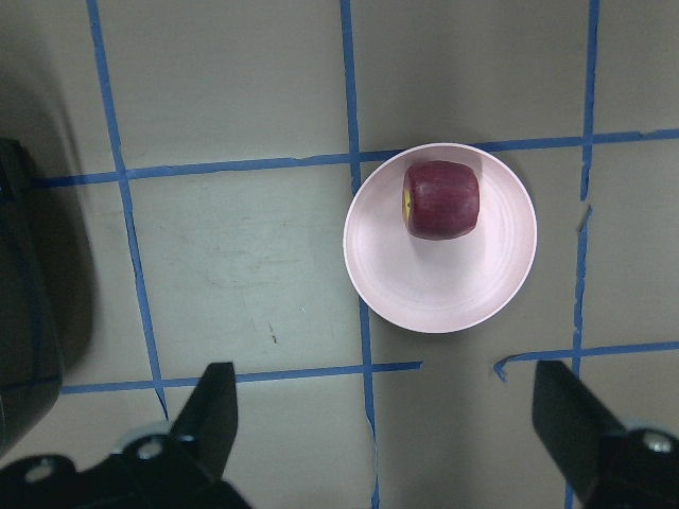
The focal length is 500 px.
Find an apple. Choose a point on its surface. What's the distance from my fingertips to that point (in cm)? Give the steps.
Where the fingertips would meet: pixel (383, 373), depth ≈ 15.9 cm
Apple: pixel (440, 199), depth ≈ 44.0 cm
Ahead = object depth − fingertip depth = 44.0 − 15.9 = 28.1 cm
Right of the fingertips ≈ 7.1 cm
Down from the fingertips ≈ -8.5 cm
Straight-line distance = √(ahead² + right² + down²) = √(28.1² + 7.1² + (-8.5)²) = 30.2 cm
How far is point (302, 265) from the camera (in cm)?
53.5
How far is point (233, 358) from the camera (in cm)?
56.1
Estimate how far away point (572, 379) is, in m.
0.13
